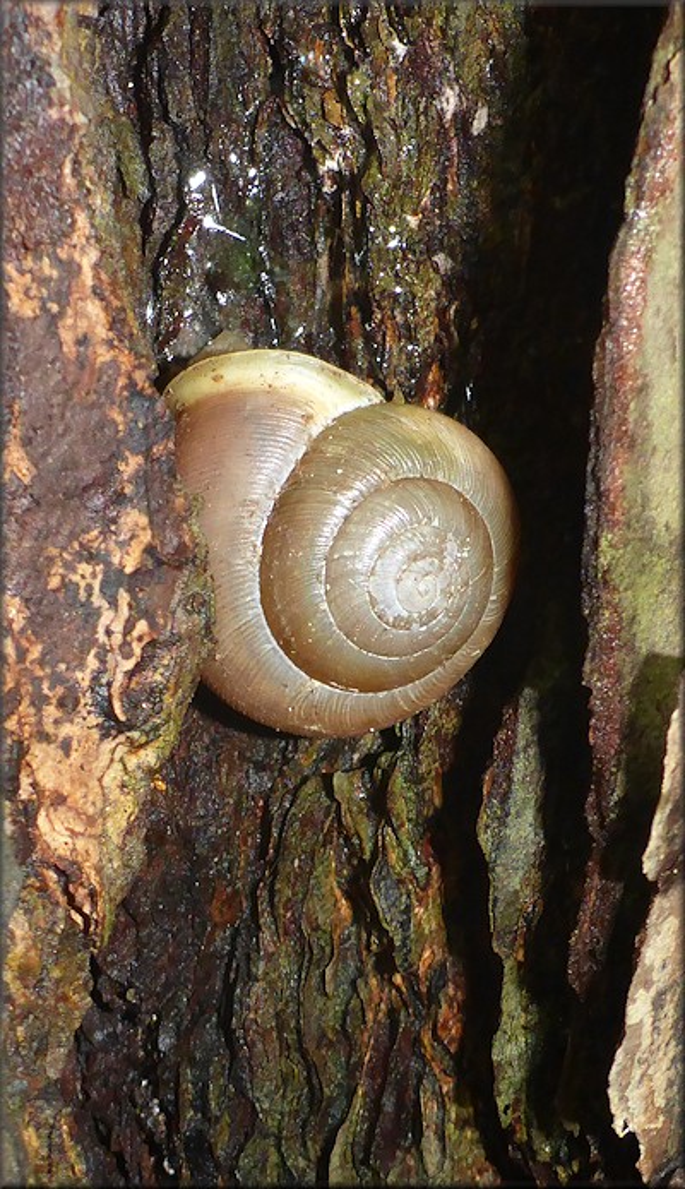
(1) Would a 0.049 m slot accommodate the snail shell at 338,542 widthwise?
Solution: Yes.
